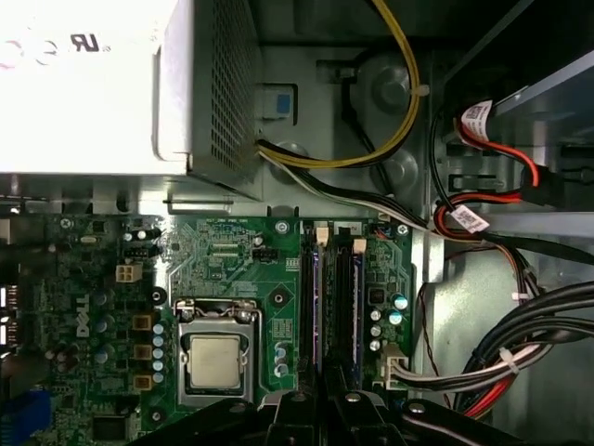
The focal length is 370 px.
Question: In terms of distance from the camera, by what margin does the surface at x=203, y=282 exceed the surface at x=43, y=138? Measure in cm.
Answer: Around 14.2 cm, I think.

Question: In terms of distance from the camera, by what margin does the surface at x=264, y=308 exceed the surface at x=590, y=334? Measure in cm.
Answer: Around 7.1 cm, I think.

Question: In terms of distance from the camera, by what margin does the surface at x=229, y=141 exceed the surface at x=18, y=45? Measure in cm.
Answer: Around 4.6 cm, I think.

Question: Estimate depth: the surface at x=116, y=270. Measure in cm.
Answer: That's 22.4 cm.

Question: Any idea how far the surface at x=18, y=45 is from the surface at x=203, y=282? Measure in cm.
Answer: The distance is about 16.1 cm.

Question: Tell me how far it is between the surface at x=229, y=141 and the surface at x=116, y=270. Measure in cm.
Answer: Somewhere around 14.3 cm.

